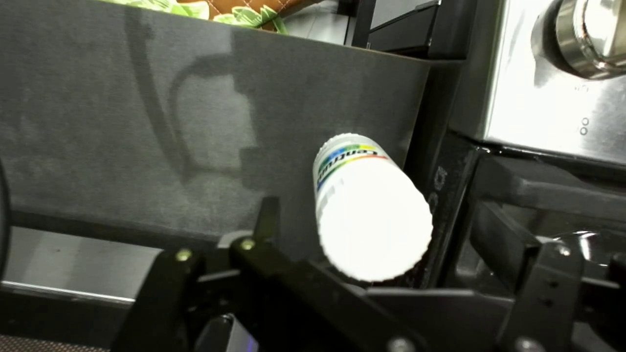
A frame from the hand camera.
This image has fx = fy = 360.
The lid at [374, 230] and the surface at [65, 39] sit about 23.4 cm from each other.
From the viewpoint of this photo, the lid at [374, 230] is 17.0 cm away.
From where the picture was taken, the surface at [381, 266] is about 17.2 cm away.
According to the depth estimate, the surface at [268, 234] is 12.5 cm from the camera.
